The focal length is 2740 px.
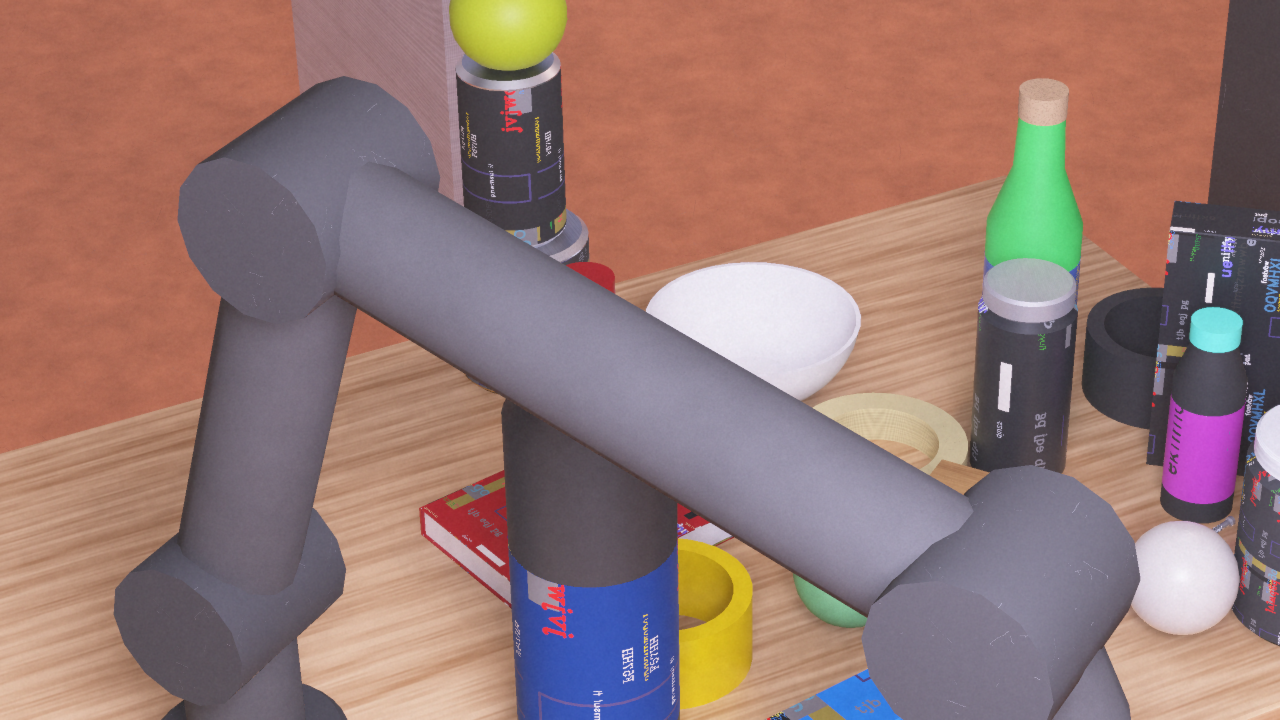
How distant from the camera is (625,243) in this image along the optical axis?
3612mm

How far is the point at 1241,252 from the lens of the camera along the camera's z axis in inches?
64.41

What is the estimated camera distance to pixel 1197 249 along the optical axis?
1.642m

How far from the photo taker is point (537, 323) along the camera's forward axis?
1166 mm

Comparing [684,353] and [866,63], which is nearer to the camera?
[684,353]

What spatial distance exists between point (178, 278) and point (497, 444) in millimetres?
1869

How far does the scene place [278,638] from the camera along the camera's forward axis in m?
1.398

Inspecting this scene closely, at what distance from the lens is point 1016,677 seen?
3.481ft

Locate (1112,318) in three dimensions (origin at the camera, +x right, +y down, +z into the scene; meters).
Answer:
(0.311, -0.027, 1.805)

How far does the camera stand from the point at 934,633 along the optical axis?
107.2cm

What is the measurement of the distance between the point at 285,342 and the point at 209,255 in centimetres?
5.8

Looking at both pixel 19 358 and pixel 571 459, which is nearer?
pixel 571 459

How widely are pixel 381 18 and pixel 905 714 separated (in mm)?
2450

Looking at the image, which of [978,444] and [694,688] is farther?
[978,444]

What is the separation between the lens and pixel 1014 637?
1.052 m

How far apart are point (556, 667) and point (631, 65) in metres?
2.696

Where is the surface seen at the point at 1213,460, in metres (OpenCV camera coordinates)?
(0.346, 0.061, 1.654)

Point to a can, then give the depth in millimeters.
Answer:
(513,147), 1717 millimeters
